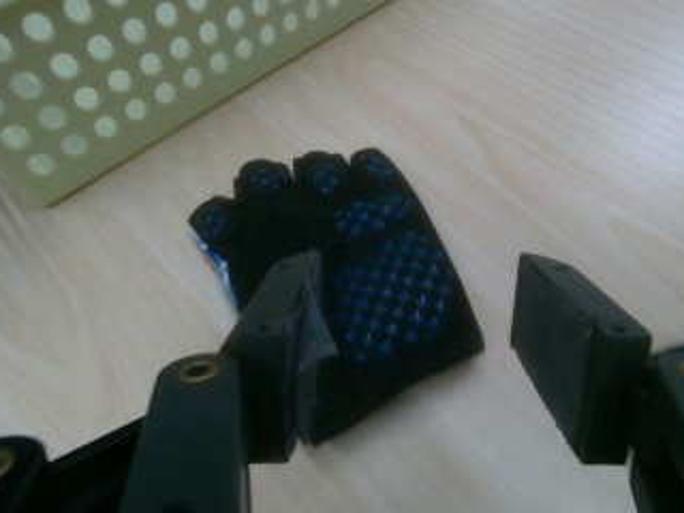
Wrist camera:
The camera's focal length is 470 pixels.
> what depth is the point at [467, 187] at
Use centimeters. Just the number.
20.3
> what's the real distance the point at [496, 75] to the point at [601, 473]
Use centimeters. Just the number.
19.3
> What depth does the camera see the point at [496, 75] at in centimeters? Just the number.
24.0
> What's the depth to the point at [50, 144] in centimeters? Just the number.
19.5
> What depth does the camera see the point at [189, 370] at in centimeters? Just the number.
7.1
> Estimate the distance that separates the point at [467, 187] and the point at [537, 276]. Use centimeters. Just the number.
12.0
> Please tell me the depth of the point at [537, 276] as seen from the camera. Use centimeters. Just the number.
9.0
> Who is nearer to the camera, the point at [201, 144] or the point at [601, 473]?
point at [601, 473]
